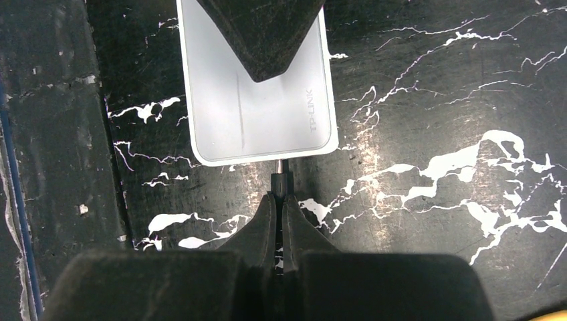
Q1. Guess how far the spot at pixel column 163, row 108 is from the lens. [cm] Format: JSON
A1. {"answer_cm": 16.4}

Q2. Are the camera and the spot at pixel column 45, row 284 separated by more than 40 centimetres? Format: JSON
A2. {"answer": false}

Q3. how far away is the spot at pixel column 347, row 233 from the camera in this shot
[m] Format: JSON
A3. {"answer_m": 0.153}

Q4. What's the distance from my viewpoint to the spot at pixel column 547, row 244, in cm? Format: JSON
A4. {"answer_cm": 14.3}

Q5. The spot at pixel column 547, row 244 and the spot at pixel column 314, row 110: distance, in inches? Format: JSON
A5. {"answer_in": 5.3}

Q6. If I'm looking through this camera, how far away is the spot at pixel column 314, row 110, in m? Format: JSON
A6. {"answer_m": 0.131}

